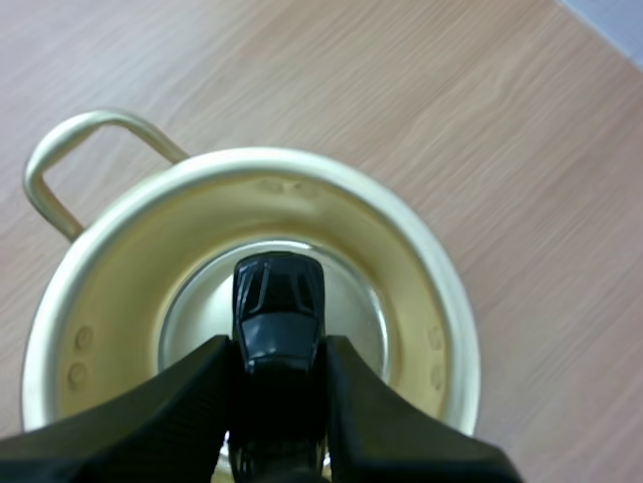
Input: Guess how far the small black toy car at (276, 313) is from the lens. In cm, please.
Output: 10.8
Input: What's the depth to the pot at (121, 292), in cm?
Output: 17.0
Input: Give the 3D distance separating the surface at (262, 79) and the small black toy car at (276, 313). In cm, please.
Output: 18.7
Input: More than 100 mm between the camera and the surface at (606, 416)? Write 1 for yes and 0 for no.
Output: 1
